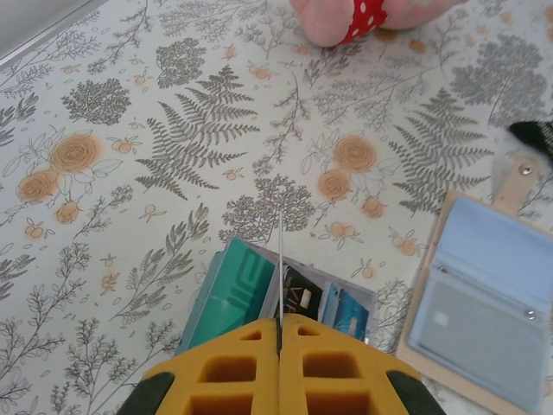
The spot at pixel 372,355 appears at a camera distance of 2.7 inches.
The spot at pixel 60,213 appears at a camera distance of 10.8 inches.
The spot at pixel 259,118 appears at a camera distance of 12.9 inches.
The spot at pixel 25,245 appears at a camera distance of 10.3 inches.
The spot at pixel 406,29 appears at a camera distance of 15.7 inches.
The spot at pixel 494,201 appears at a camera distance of 12.0 inches.
